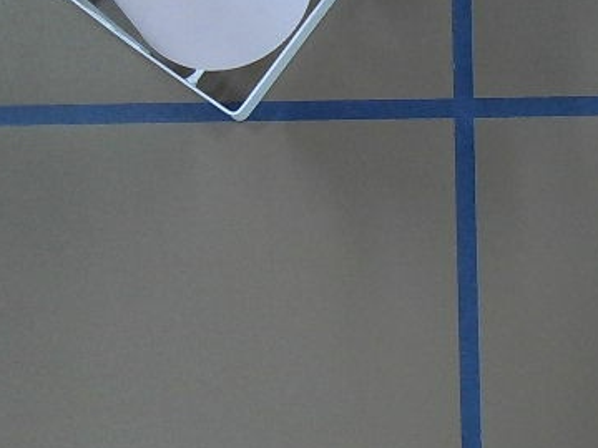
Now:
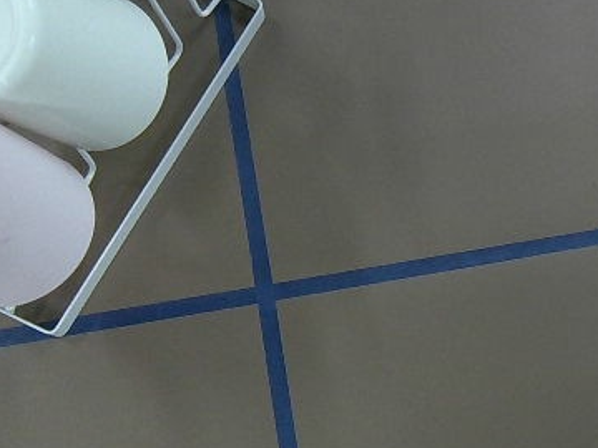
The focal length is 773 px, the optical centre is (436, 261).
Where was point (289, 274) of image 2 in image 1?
[493, 90]
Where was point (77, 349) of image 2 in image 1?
[256, 136]
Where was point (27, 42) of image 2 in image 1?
out of view
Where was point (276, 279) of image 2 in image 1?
[477, 93]
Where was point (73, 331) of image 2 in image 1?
[255, 116]
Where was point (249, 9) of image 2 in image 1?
out of view
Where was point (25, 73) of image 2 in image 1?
out of view
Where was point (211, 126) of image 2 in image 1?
out of view
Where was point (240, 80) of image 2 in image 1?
out of view
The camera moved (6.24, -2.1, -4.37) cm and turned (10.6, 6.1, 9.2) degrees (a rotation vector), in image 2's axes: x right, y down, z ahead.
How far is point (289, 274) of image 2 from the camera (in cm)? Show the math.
Match in image 1: (493, 90)
Lens distortion: small
With the camera's turn undone = (493, 90) rotated by (-10.6, -6.1, -9.2) degrees = (394, 235)
Disparity in x = 394 - 289 = 105 px
Pixels from centre = 394 - 436 = -42 px
Depth = (focal length * move right - pixels from centre * move ahead) / disparity = (773 * 6.24 - (-42) * (-4.37)) / 105 = (4823.52 - 183.54) / 105 = 4639.98 / 105 = 44.2 cm
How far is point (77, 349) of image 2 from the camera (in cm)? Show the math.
Match in image 1: (256, 136)
Lens distortion: small
With the camera's turn undone = (256, 136) rotated by (-10.6, -6.1, -9.2) degrees = (162, 316)
Disparity in x = 162 - 77 = 85 px
Pixels from centre = 162 - 436 = -274 px
Depth = (focal length * move right - pixels from centre * move ahead) / disparity = (773 * 6.24 - (-274) * (-4.37)) / 85 = (4823.52 - 1197.38) / 85 = 3626.14 / 85 = 42.7 cm
